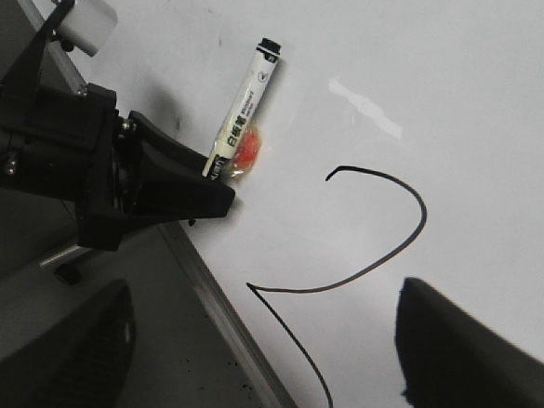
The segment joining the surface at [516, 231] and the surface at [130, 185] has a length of 19.7 centimetres.
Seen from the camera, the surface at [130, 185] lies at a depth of 25.9 centimetres.
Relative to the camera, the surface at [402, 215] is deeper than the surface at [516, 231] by 3.6 centimetres.
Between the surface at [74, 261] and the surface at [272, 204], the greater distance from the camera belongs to the surface at [74, 261].
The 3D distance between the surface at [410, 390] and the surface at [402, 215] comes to 13.9 centimetres.
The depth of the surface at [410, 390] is 10.8 centimetres.
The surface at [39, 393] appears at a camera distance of 6.9 centimetres.
